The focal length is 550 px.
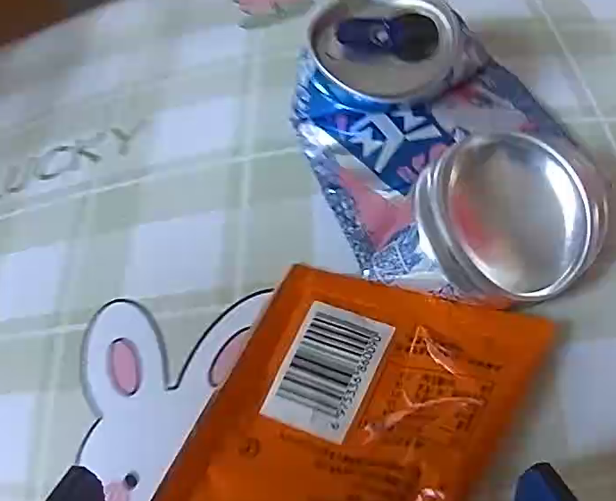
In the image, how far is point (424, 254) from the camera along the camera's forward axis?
141 mm

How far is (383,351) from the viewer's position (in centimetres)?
14.0

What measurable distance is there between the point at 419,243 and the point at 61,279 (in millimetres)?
132

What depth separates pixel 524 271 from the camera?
0.139 meters

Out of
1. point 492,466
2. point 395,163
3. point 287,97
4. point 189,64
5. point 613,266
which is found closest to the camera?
point 492,466

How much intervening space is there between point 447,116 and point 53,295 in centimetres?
15.4

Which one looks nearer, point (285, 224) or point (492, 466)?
point (492, 466)

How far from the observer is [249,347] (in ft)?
0.490

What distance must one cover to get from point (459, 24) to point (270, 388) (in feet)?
0.453

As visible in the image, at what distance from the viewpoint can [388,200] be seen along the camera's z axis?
0.538 ft

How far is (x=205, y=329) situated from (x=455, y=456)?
0.084 meters

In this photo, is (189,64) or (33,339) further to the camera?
(189,64)

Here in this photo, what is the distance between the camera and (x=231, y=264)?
177mm

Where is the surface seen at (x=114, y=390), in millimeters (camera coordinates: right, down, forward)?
(-61, 43, 160)

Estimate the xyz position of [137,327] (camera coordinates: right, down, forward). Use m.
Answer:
(-0.055, 0.024, 0.171)

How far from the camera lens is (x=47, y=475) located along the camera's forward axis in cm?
14.9

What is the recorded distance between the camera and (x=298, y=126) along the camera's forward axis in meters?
0.202

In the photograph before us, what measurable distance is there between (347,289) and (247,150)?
0.256 ft

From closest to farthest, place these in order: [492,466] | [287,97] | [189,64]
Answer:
[492,466]
[287,97]
[189,64]

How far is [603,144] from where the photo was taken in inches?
6.80

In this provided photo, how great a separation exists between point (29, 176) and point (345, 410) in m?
0.189

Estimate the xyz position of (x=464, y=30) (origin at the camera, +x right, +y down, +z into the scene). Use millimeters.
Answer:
(55, -80, 181)

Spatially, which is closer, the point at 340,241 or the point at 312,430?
the point at 312,430
